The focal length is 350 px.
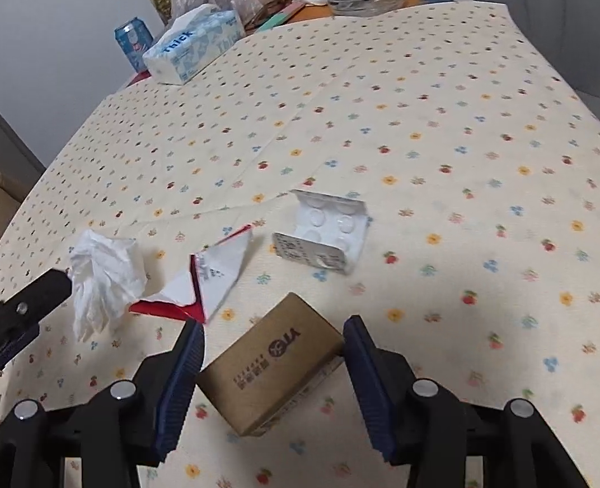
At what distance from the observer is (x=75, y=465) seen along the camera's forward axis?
14.2 centimetres

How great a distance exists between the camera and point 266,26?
465 millimetres

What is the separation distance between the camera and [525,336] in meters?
0.128

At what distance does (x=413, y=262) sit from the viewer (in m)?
0.170

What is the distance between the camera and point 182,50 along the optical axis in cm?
39.7

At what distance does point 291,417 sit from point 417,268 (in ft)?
0.309

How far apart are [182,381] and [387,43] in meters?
0.379

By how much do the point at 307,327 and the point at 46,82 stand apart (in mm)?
1536

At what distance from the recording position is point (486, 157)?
0.194 meters

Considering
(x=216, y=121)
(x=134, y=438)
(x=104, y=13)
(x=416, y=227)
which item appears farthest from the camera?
(x=104, y=13)

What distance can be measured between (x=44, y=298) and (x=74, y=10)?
3.951 feet

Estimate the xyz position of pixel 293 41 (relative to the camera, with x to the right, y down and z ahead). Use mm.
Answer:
(-5, -267, 399)

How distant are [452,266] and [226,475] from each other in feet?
0.484

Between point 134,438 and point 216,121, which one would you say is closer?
point 134,438

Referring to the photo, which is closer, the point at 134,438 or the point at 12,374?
the point at 134,438

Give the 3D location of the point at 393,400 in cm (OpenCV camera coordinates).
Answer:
(2.3, 3.7, 7.4)

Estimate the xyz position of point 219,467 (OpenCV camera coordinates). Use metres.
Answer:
(-0.036, 0.105, 0.133)

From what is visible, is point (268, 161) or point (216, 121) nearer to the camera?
point (268, 161)

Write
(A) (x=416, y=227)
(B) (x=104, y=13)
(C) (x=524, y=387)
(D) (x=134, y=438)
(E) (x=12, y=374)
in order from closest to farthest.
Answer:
1. (D) (x=134, y=438)
2. (C) (x=524, y=387)
3. (A) (x=416, y=227)
4. (E) (x=12, y=374)
5. (B) (x=104, y=13)

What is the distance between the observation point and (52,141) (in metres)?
1.285

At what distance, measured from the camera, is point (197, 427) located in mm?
149

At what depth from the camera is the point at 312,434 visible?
5.27 inches

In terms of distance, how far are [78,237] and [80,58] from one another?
1099mm
